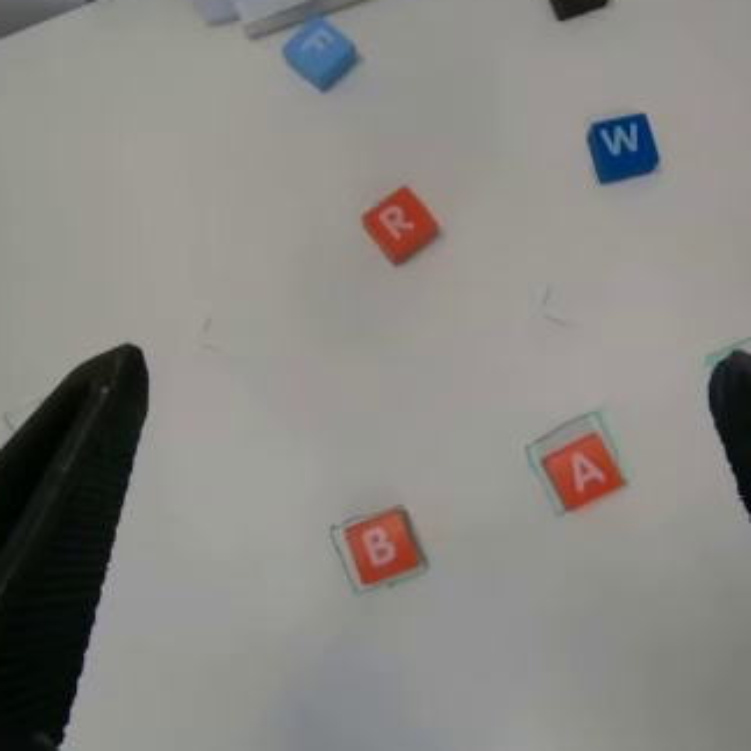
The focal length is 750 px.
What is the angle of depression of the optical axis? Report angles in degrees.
77 degrees.
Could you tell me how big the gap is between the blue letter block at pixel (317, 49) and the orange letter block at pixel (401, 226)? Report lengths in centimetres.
8 centimeters.
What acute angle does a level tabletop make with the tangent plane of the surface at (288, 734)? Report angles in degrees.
0 degrees.
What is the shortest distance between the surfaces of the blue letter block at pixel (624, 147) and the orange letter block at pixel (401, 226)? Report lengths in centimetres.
9 centimeters.
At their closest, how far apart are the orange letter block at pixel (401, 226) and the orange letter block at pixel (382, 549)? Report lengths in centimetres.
13 centimeters.
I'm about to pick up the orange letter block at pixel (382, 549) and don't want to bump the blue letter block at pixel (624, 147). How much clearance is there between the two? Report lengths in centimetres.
21 centimeters.
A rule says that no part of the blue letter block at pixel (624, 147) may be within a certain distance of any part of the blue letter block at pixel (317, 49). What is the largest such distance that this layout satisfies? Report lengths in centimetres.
14 centimeters.
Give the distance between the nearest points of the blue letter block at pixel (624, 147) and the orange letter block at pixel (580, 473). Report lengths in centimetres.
14 centimeters.
